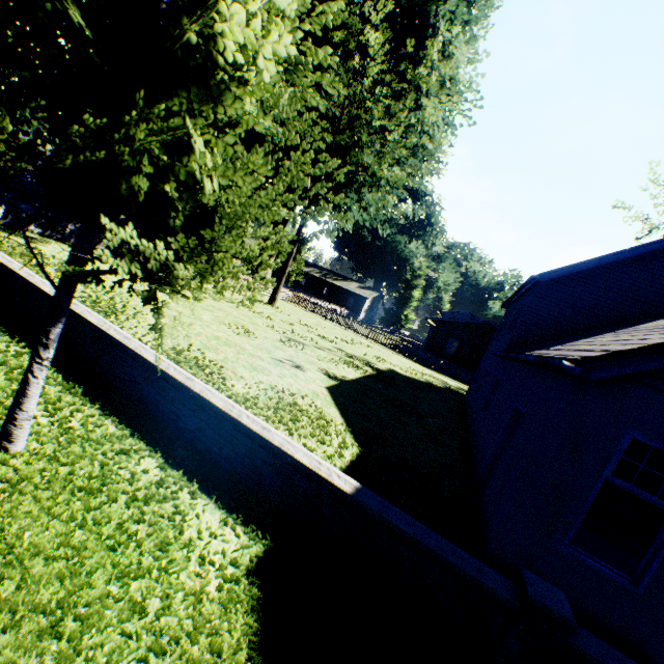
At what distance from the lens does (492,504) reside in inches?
244

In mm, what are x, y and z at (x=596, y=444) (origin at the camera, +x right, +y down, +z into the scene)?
(3921, 1671, 4930)

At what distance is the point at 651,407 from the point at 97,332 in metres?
8.85

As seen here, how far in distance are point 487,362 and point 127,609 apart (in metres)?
19.6

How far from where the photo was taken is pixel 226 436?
189 inches

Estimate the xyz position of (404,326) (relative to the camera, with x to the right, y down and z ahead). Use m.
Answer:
(13.65, -1.08, 62.84)

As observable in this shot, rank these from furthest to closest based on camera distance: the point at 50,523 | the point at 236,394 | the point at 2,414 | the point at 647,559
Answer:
the point at 236,394 > the point at 647,559 > the point at 2,414 > the point at 50,523

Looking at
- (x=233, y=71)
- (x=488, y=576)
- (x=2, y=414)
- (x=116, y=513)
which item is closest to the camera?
(x=233, y=71)

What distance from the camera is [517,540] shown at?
206 inches

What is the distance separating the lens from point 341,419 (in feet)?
28.6

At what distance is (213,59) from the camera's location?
261cm

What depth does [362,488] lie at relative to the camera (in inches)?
165

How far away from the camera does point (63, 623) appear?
2402mm

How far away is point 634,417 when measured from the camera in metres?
4.78

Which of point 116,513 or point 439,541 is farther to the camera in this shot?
point 439,541

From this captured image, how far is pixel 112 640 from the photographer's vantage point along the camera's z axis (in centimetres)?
241

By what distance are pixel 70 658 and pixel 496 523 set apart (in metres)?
5.68

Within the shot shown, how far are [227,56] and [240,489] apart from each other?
4.66 metres

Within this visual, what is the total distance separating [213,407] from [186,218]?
2.64m

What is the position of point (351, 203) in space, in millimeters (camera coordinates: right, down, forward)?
(1720, -11482, 29750)

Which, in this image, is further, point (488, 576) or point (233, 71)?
point (488, 576)

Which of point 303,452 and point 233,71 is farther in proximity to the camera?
point 303,452

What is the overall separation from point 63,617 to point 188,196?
3.53 m
